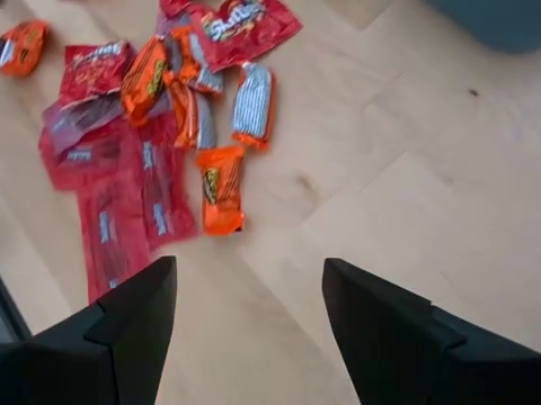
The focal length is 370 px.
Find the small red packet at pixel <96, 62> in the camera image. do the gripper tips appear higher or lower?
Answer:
Lower.
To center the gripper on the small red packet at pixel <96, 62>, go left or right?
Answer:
Left.
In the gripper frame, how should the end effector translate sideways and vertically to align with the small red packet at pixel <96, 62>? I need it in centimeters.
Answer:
Left: 12 cm; up: 6 cm.
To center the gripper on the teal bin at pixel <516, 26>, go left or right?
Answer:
Right.
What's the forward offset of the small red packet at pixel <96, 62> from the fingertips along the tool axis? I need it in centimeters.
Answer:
Roughly 26 cm.
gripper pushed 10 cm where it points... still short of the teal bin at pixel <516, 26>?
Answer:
Yes.
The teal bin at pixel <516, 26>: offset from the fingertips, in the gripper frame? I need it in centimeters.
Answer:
Right: 19 cm; up: 8 cm; forward: 17 cm.
